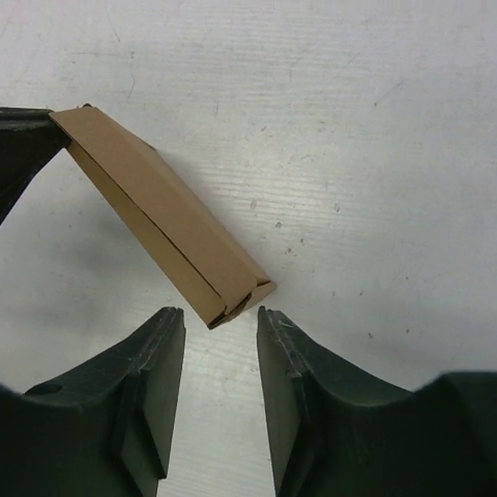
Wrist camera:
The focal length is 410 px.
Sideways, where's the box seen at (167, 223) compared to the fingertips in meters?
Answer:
left by 0.022
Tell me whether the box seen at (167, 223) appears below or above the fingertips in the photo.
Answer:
above
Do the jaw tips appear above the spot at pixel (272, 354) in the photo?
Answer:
yes
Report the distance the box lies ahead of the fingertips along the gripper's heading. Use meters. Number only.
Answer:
0.046
